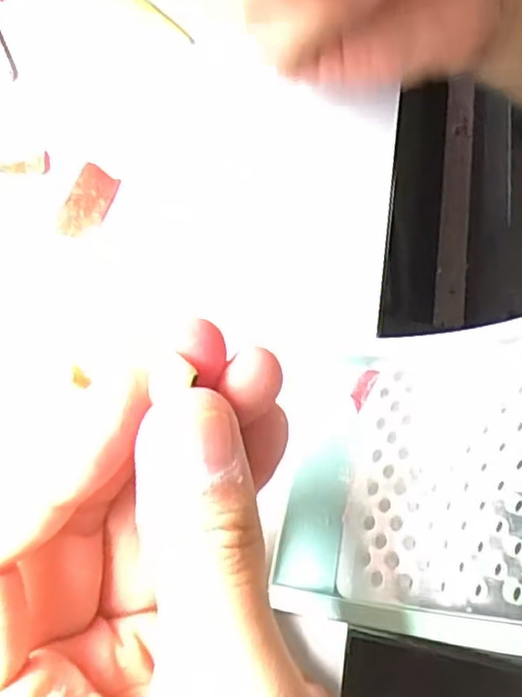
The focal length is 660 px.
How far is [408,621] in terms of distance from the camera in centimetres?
15.3

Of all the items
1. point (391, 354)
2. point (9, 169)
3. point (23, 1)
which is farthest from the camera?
point (23, 1)

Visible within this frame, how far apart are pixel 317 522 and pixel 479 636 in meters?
0.051

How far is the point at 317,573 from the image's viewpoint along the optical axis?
6.84 inches

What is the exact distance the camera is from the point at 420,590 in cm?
15.4

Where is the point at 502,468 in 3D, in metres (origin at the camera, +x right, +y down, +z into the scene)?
(0.054, 0.027, 0.151)

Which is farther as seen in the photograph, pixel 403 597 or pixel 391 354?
pixel 391 354

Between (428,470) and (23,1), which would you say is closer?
(428,470)

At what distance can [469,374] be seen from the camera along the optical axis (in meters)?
0.168

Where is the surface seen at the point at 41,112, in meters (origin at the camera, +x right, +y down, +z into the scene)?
(-0.082, -0.088, 0.240)

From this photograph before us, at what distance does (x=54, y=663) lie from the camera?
0.403ft

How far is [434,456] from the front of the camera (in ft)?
0.548

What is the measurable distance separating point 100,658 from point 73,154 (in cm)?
16.9

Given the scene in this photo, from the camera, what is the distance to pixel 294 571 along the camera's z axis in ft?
0.569

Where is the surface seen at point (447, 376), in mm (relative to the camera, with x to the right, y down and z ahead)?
(48, 7, 173)

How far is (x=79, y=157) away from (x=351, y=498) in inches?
5.95

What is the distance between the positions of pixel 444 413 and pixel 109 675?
98 mm

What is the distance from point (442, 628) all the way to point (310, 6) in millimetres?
159

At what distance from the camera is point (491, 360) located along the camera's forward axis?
165mm

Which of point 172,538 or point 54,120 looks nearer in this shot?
point 172,538

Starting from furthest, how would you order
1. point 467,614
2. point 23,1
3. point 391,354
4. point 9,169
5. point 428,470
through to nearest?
point 23,1 → point 9,169 → point 391,354 → point 428,470 → point 467,614

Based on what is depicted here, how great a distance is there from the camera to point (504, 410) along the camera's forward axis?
157 mm
